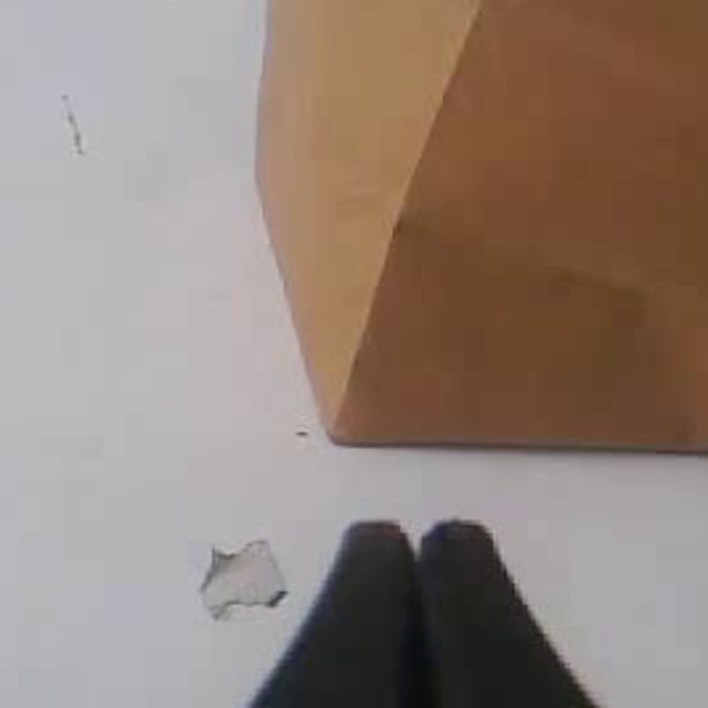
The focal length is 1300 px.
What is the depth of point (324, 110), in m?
0.349
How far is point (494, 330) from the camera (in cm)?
33.0
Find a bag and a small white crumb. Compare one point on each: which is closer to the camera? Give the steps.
Bag: pixel (693, 91), depth ≈ 27.6 cm
Small white crumb: pixel (245, 576), depth ≈ 31.1 cm
Compare the depths: 27.6 < 31.1
Closer to the camera: bag
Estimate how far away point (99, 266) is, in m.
0.402
